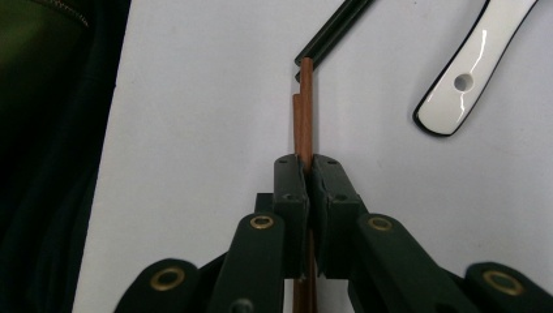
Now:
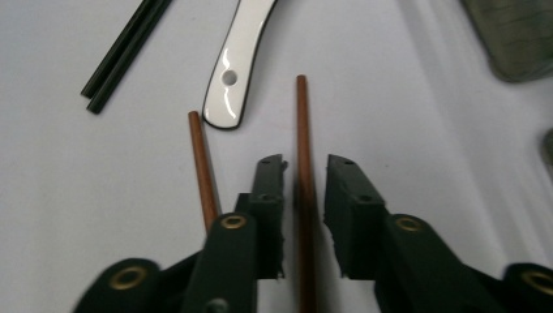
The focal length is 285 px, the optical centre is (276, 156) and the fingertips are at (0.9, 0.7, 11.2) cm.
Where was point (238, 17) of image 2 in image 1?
[485, 17]
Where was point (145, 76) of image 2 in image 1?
[356, 54]
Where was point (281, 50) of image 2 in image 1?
[509, 61]
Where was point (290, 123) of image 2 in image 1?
[503, 145]
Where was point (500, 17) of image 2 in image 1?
out of view
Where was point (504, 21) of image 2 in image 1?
out of view
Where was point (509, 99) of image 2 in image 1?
out of view
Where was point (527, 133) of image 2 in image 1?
out of view
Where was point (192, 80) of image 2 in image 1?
[406, 71]
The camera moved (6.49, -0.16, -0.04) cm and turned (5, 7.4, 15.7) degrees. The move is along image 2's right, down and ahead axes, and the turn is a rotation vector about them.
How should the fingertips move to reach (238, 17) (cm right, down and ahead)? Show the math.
Same point in image 1: (485, 17)
Lens distortion: small
With the camera's turn undone = (485, 17) rotated by (-5, -7.4, -15.7) degrees = (390, 14)
Parallax in x = 390 − 238 = 152 px
Pixels from centre = 390 − 276 = 114 px
Depth = (focal length × move right − pixels from centre × move ahead) / parallax = (285 × 6.49 − 114 × (-0.04)) / 152 = (1849.65 − (-4.56)) / 152 = 1854.21 / 152 = 12.2 cm
Right of the camera = (x − centre x) × depth / focal length = (238 − 276) × 12.2 / 285 = -1.6 cm
Down from the camera = (y − centre y) × depth / focal length = (17 − 156) × 12.2 / 285 = -6.0 cm
Offset = (right, down, depth) − fingertips = (-1.6, -6.0, 12.2) − (0.9, 0.7, 11.2) = (-2.5, -6.7, 1.0) cm
Would the fingertips close on that exact spot? no
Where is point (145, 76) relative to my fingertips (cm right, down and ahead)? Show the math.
Same point in image 1: (356, 54)
Lens distortion: small
With the camera's turn undone = (356, 54) rotated by (-5, -7.4, -15.7) degrees = (291, 71)
Parallax in x = 291 − 145 = 146 px
Pixels from centre = 291 − 276 = 15 px
Depth = (focal length × move right − pixels from centre × move ahead) / parallax = (285 × 6.49 − 15 × (-0.04)) / 146 = (1849.65 − (-0.6)) / 146 = 1850.25 / 146 = 12.7 cm
Right of the camera = (x − centre x) × depth / focal length = (145 − 276) × 12.7 / 285 = -5.8 cm
Down from the camera = (y − centre y) × depth / focal length = (76 − 156) × 12.7 / 285 = -3.6 cm
Offset = (right, down, depth) − fingertips = (-5.8, -3.6, 12.7) − (0.9, 0.7, 11.2) = (-6.7, -4.3, 1.5) cm
Would the fingertips close on that exact spot? no
